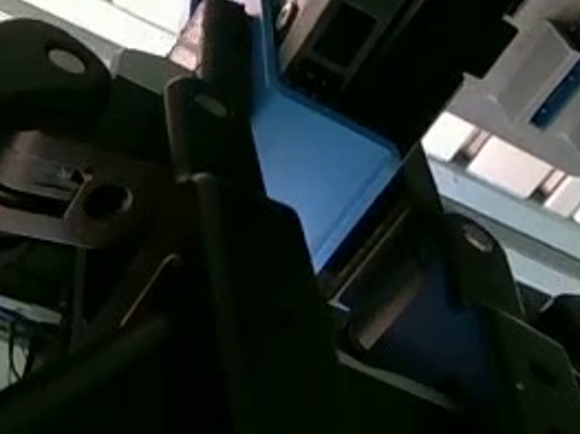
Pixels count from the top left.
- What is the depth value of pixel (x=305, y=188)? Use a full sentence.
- The camera is separated from pixel (x=305, y=188) by 5.3 in.
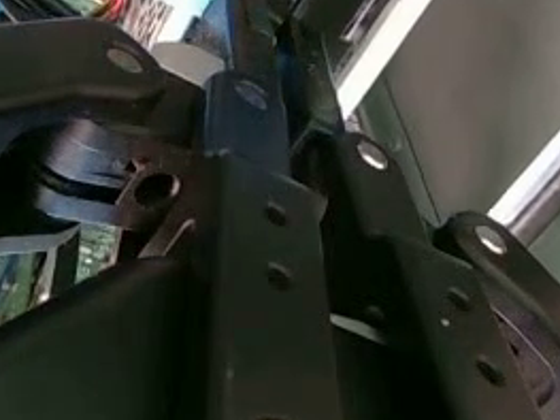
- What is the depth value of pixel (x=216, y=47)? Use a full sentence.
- The camera is separated from pixel (x=216, y=47) by 5.4 in.
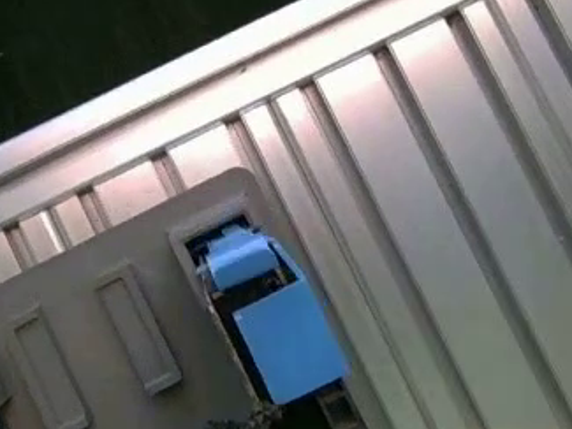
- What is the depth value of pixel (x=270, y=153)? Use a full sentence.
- The camera is separated from pixel (x=270, y=153) by 13.2 in.
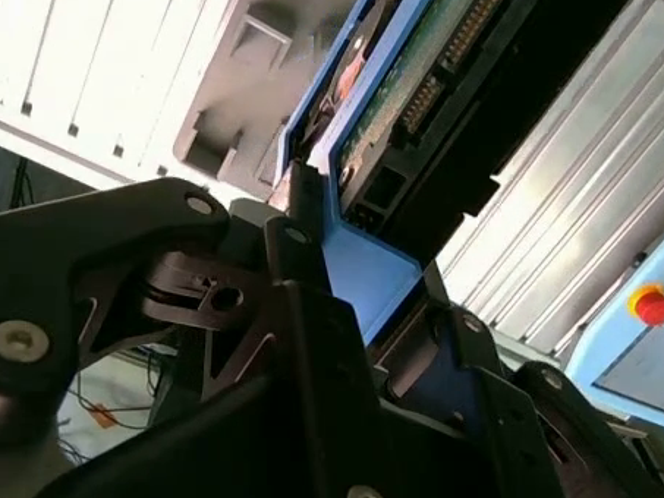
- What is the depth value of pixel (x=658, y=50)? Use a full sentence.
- The camera is separated from pixel (x=658, y=50) by 18.4 in.
